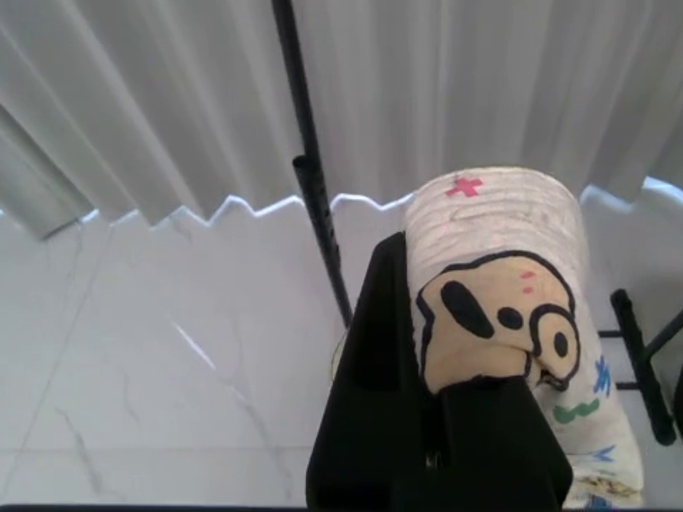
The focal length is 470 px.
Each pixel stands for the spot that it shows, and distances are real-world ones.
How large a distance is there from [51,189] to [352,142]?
98.3 cm

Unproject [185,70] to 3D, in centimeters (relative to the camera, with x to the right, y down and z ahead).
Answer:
(-39.5, -47.5, 120.5)

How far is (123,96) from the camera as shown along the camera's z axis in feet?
4.074

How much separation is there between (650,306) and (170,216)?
1.510 meters

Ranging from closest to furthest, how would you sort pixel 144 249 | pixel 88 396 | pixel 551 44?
pixel 551 44, pixel 88 396, pixel 144 249

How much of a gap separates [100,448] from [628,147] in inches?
65.33

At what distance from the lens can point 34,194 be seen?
60.49 inches

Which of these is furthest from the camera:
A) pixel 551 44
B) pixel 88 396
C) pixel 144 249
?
pixel 144 249

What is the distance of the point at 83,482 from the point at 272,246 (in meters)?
0.786

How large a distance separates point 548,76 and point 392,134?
17.27 inches

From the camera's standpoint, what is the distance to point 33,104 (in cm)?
125.5

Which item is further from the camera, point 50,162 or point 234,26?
point 50,162

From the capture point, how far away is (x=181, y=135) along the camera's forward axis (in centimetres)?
136.8

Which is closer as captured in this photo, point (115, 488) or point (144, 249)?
point (115, 488)

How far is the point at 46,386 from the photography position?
1312mm

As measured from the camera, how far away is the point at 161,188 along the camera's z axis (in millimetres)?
1538

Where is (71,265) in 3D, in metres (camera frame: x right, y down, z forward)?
(-0.867, 0.030, 1.539)

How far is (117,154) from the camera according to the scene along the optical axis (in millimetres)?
1396

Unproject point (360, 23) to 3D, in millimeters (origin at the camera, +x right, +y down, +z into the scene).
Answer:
(47, -542, 1074)

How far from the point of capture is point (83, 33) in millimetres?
1100

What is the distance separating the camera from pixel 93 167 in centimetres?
145.4

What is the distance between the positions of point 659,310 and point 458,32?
919 mm

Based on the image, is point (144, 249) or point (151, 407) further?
point (144, 249)
